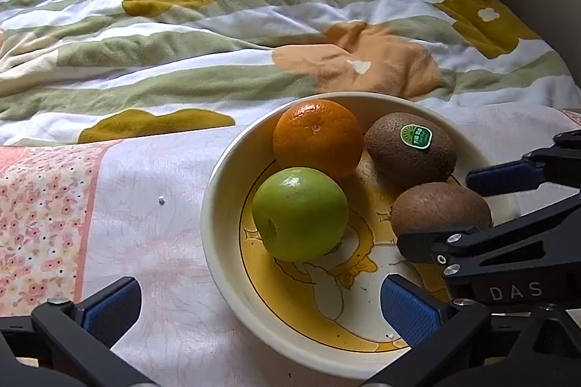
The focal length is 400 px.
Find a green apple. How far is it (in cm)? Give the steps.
Pixel: (299, 209)
Endpoints: (258, 231), (344, 194)
Apparent size = √((344 - 258)² + (231 - 194)²) = 94 px
Real size ≈ 5.2 cm
Distance = focal length · real size / apparent size = 400 · 5.2 / 94 = 22.1 cm
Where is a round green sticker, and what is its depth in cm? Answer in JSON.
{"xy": [414, 136], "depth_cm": 24.0}
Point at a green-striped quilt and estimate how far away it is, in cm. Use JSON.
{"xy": [191, 36], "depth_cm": 69.0}
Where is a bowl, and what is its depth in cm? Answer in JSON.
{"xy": [317, 309], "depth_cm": 22.0}
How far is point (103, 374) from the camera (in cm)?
6.6
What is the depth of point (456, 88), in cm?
59.2
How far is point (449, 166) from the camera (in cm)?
23.8
